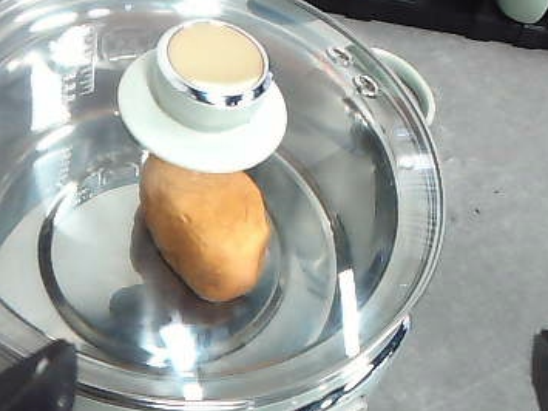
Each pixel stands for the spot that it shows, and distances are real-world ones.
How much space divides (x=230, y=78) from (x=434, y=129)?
0.336 m

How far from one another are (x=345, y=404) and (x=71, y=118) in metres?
0.219

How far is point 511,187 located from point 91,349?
35.4cm

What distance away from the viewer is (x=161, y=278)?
1.306 feet

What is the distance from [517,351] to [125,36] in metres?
0.323

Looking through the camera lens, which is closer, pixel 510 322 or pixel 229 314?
pixel 229 314

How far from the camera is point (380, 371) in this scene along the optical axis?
1.014 feet

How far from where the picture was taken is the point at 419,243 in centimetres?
33.0

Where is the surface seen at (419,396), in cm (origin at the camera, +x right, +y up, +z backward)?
(9.1, -11.9, -43.7)

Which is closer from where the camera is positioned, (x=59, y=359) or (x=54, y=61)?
(x=59, y=359)

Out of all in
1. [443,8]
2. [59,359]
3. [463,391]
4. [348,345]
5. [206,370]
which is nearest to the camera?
[59,359]

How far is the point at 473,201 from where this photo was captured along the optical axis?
1.764 ft

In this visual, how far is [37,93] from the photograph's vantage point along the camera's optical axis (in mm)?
370

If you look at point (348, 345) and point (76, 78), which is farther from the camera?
point (76, 78)

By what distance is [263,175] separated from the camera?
1.440 feet

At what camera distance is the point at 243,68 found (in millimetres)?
278

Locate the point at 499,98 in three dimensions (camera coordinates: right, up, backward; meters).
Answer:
(0.202, 0.096, -0.616)

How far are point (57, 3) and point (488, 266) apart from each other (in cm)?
33.7

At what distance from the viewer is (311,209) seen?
1.432 ft

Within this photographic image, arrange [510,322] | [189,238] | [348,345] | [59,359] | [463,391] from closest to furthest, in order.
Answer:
[59,359] → [348,345] → [189,238] → [463,391] → [510,322]

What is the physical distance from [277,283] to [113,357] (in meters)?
0.102

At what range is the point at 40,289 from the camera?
375 millimetres

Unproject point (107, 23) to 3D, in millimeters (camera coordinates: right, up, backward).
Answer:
(-89, 98, -381)
